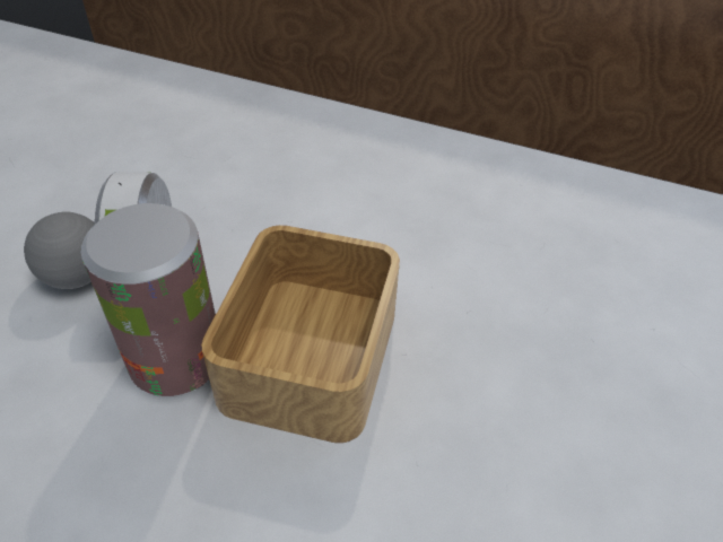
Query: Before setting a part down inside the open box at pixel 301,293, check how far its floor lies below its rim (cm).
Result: 5.5
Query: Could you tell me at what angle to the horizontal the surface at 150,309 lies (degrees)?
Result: 90
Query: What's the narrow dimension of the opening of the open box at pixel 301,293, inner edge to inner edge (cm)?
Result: 9.3
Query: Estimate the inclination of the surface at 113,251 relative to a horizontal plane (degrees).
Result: 0
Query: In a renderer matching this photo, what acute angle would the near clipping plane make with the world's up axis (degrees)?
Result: 46
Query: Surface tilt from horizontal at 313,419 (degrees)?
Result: 90
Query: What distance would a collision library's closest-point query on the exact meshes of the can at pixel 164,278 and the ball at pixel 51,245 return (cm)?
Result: 6.0
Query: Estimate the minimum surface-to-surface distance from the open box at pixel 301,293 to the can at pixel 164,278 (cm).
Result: 0.5
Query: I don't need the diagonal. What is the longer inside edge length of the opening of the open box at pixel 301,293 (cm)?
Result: 11.7
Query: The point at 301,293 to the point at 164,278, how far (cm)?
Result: 15.5
